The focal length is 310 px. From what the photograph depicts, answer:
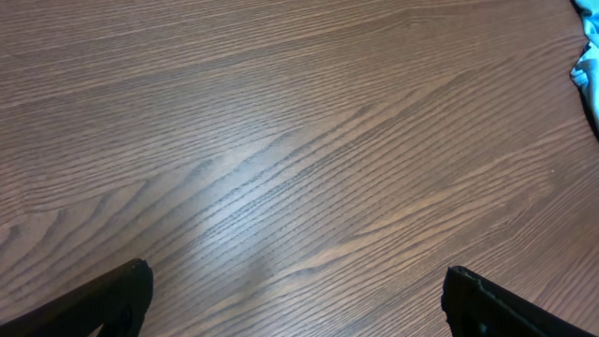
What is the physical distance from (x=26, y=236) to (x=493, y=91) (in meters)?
0.524

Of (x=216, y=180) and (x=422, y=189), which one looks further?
(x=422, y=189)

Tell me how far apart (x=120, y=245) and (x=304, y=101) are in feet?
0.695

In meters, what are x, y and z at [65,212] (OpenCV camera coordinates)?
(-0.182, 0.033, 0.233)

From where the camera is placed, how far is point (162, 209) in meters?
0.255

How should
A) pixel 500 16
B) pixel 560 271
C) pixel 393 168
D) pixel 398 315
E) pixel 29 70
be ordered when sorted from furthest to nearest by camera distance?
pixel 500 16 → pixel 560 271 → pixel 393 168 → pixel 398 315 → pixel 29 70

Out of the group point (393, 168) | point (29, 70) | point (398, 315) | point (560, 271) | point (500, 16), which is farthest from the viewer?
point (500, 16)

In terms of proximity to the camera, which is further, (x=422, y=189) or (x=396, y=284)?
(x=422, y=189)

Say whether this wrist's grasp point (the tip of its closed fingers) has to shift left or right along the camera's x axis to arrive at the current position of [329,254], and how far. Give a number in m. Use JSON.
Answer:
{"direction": "right", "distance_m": 0.029}

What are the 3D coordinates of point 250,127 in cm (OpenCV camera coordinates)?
(-4.8, -4.0, 29.3)

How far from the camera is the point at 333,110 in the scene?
12.80 inches

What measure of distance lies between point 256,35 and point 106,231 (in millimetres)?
231

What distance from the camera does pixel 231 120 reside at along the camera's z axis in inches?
11.36

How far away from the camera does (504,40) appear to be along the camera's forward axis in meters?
0.438

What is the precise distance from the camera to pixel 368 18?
0.366m

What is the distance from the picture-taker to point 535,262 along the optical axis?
0.373 m

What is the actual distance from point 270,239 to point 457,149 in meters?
0.252

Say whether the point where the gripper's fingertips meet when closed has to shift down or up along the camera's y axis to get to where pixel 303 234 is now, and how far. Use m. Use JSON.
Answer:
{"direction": "down", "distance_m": 0.028}

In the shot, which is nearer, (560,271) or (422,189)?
(422,189)

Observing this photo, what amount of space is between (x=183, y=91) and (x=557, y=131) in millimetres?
504

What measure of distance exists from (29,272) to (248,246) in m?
0.159

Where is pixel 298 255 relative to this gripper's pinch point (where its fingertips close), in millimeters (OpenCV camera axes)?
(-1, 46, 188)

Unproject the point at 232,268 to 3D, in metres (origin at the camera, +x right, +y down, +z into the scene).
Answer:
(-0.059, 0.086, 0.263)

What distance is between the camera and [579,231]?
0.408 meters

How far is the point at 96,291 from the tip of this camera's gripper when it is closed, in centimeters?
5.3

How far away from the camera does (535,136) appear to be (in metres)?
0.418

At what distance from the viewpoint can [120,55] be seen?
0.881 feet
